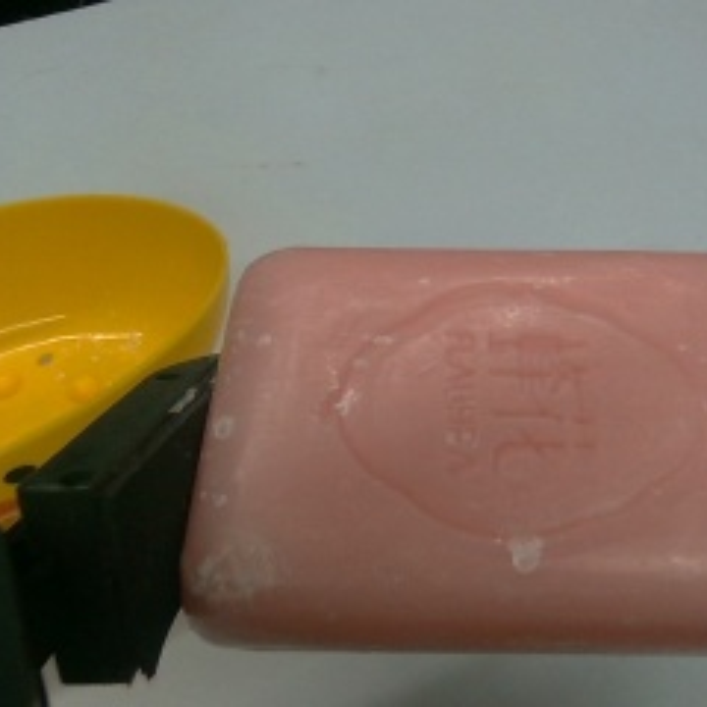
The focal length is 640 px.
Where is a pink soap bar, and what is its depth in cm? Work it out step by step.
Location: (514, 472)
Endpoints: (519, 254), (519, 649)
Apparent span = 649 - 254 = 395 px
True span ≈ 4.4 cm
Distance from the camera = focal length * true span / apparent span = 640 * 4.4 / 395 = 7.1 cm
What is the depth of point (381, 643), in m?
0.06
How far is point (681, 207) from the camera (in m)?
0.24
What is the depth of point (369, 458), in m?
0.07
